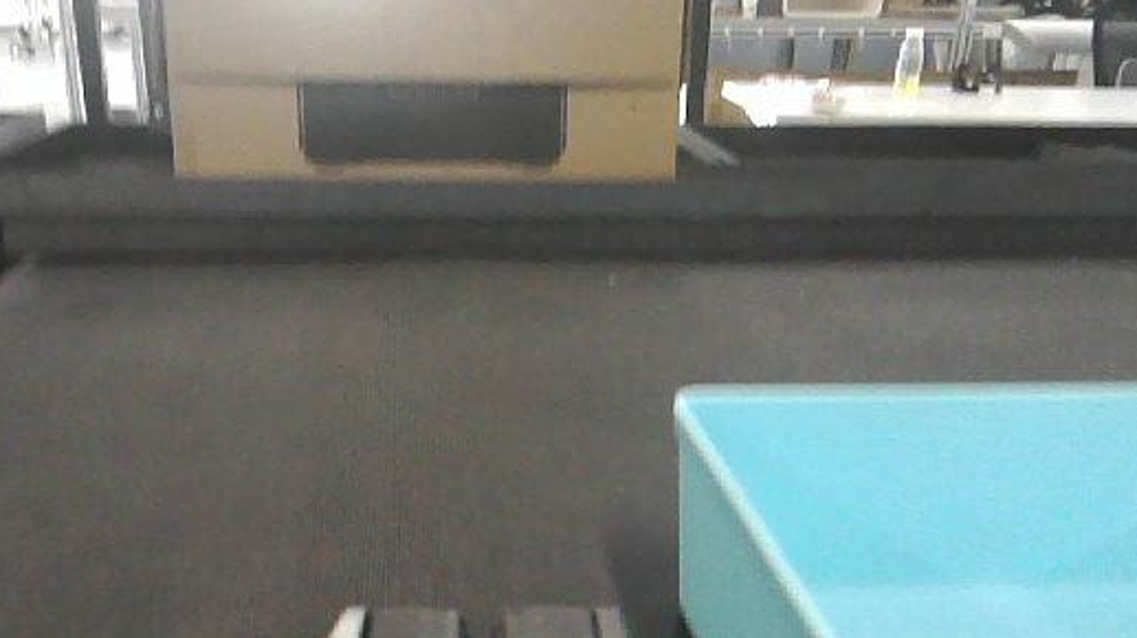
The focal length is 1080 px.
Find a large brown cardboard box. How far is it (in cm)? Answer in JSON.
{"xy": [403, 53], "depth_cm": 95.8}
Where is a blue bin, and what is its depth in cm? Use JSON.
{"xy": [935, 577], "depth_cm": 49.8}
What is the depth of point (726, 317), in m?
0.86
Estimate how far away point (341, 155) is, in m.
0.98
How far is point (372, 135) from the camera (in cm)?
97.5
